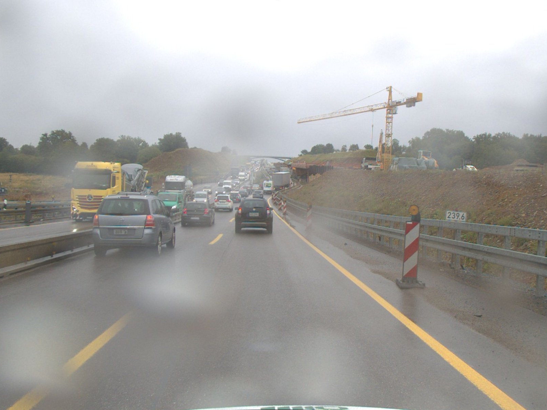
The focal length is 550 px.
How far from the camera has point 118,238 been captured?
45.7ft

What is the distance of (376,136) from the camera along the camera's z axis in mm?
10545

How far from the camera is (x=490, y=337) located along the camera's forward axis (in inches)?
378

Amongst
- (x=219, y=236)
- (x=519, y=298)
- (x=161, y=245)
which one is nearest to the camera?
(x=519, y=298)

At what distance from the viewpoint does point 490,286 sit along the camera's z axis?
32.0 ft

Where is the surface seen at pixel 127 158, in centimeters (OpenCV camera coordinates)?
(-370, -113, 1398)

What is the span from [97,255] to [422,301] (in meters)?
8.29

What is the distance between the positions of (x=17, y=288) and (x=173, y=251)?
4936mm

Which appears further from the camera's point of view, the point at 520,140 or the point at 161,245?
the point at 161,245

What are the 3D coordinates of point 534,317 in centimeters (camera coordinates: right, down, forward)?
(364, 151, 770)

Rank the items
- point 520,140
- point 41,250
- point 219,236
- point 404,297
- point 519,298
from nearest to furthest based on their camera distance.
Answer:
point 519,298, point 404,297, point 41,250, point 520,140, point 219,236

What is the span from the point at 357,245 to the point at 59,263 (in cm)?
737

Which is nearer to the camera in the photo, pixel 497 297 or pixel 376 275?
pixel 497 297

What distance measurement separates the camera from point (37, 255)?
504 inches

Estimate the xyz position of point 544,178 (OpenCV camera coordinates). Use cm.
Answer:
(1312, -122, 2671)

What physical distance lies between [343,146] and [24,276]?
2128 centimetres

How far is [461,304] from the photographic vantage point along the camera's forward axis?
10.2 meters

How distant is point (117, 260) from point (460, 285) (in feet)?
27.1

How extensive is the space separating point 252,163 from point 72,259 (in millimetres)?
12605

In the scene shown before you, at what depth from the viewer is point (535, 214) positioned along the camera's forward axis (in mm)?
22933

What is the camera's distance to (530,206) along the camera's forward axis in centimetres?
2404

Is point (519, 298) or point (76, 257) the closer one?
point (519, 298)

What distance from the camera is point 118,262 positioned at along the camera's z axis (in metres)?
13.9
